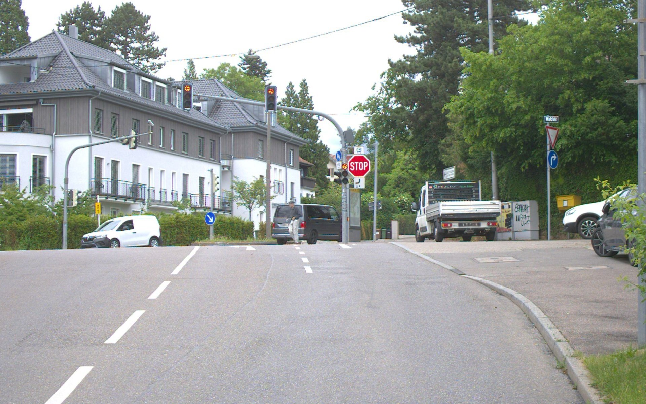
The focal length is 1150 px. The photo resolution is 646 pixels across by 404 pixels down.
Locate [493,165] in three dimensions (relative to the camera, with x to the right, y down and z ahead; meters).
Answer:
(6.73, -1.26, 45.09)

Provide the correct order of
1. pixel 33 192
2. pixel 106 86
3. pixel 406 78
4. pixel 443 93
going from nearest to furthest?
pixel 443 93 → pixel 406 78 → pixel 33 192 → pixel 106 86

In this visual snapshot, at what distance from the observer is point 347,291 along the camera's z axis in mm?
17544

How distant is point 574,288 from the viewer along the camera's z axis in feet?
56.4

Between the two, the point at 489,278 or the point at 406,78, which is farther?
the point at 406,78

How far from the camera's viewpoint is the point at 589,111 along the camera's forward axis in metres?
38.1

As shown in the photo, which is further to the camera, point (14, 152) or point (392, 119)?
point (14, 152)

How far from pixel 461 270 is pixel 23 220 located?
47.9 meters

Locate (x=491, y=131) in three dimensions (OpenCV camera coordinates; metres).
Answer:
(5.97, -2.31, 40.28)

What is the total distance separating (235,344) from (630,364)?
420 cm

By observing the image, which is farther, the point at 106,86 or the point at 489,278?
the point at 106,86

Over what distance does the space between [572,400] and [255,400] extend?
7.73ft

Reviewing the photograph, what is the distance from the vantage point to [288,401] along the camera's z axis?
8.50 meters

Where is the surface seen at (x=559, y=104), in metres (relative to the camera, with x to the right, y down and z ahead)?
(8.09, -3.14, 39.14)

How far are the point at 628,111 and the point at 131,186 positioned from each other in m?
43.2

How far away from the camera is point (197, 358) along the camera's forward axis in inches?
414

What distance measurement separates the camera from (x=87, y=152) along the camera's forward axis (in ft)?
233

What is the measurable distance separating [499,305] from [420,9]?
45876 mm

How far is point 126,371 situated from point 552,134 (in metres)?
30.4

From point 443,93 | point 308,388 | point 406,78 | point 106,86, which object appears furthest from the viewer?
point 106,86

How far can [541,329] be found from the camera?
513 inches

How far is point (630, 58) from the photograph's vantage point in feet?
123

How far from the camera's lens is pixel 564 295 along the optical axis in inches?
626
